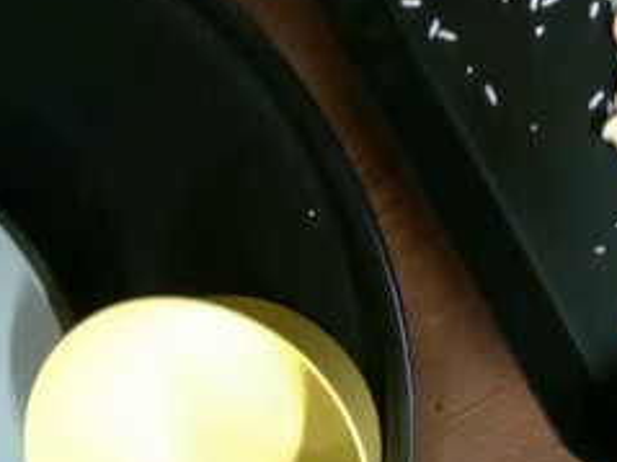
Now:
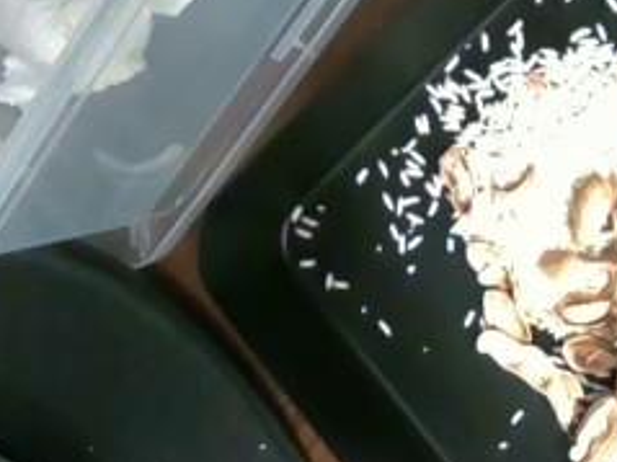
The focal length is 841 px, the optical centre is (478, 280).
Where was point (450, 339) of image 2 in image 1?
[567, 120]
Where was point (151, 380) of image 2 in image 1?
[177, 114]
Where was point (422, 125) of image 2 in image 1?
out of view
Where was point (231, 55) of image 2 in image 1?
out of view
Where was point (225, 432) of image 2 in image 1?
[263, 188]
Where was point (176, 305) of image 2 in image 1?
[228, 27]
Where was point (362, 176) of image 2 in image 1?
out of view
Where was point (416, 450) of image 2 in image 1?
[502, 239]
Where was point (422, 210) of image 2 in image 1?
out of view
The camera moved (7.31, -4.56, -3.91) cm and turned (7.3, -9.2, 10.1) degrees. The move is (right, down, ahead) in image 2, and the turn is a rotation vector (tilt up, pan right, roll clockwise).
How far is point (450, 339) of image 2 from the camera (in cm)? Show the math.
Same point in image 1: (567, 120)
Lens distortion: small
With the camera's turn undone = (567, 120) rotated by (-7.3, 9.2, -10.1) degrees = (683, 201)
Parallax in x = 683 - 450 = 233 px
Pixels from centre = 683 - 478 = 205 px
Depth = (focal length · move right - pixels from centre · move ahead) / parallax = (841 · 7.31 - 205 · (-3.91)) / 233 = (6147.71 - (-801.55)) / 233 = 6949.26 / 233 = 29.8 cm
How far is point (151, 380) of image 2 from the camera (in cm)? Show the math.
Same point in image 1: (177, 114)
Lens distortion: small
With the camera's turn undone = (177, 114) rotated by (-7.3, 9.2, -10.1) degrees = (311, 268)
Parallax in x = 311 - 151 = 160 px
Pixels from centre = 311 - 478 = -167 px
Depth = (focal length · move right - pixels from centre · move ahead) / parallax = (841 · 7.31 - (-167) · (-3.91)) / 160 = (6147.71 - 652.97) / 160 = 5494.74 / 160 = 34.3 cm
